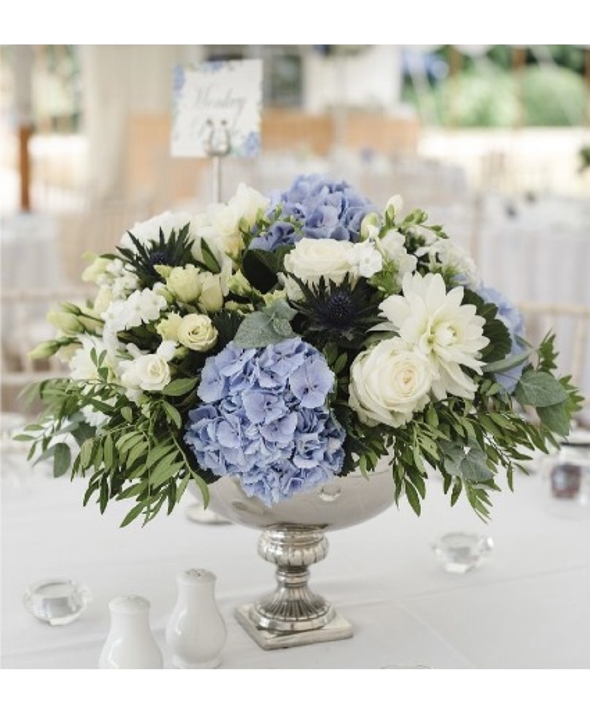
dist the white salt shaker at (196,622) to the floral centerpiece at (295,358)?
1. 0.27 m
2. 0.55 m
1. 0.27 m
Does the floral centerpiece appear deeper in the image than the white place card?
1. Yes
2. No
2. No
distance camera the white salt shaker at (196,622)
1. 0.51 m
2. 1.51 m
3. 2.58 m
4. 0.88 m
2. 1.51 m
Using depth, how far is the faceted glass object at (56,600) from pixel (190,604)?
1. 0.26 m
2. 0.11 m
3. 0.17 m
3. 0.17 m
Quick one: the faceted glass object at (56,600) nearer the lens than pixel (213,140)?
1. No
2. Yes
2. Yes
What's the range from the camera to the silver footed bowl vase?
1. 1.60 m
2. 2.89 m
1. 1.60 m
